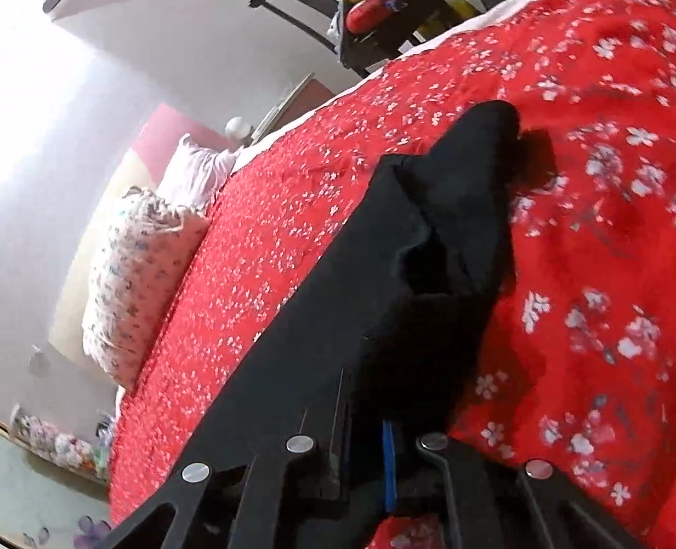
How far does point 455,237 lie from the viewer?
0.359ft

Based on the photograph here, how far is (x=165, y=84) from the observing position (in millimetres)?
1503

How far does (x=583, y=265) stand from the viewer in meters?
0.072

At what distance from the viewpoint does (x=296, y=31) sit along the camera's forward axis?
1.661 m

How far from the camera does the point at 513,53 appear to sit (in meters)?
0.157

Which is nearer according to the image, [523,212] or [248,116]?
[523,212]

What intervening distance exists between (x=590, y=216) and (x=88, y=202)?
6.718ft

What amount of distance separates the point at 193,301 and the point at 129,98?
155.5cm

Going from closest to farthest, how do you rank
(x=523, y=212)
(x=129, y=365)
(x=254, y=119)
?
(x=523, y=212) < (x=129, y=365) < (x=254, y=119)

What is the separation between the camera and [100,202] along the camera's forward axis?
145.5 cm

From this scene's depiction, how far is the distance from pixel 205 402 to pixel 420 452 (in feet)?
1.053

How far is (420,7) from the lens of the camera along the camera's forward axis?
1035 mm

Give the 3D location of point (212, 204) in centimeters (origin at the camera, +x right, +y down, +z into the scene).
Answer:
(-51.6, -29.0, 131.3)

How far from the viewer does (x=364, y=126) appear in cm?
31.5

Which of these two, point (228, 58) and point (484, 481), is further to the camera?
point (228, 58)

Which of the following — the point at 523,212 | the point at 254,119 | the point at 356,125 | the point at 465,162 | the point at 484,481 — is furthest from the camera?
the point at 254,119

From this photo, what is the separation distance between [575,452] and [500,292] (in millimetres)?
51

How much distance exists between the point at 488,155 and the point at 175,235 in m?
1.077

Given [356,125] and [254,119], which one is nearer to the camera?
[356,125]

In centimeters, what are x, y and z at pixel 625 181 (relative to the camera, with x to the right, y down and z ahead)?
(8.0, -2.8, 6.7)

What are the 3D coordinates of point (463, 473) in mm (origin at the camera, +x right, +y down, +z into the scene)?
(27, 43, 61)

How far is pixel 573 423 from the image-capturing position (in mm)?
61

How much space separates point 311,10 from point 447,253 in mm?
1827
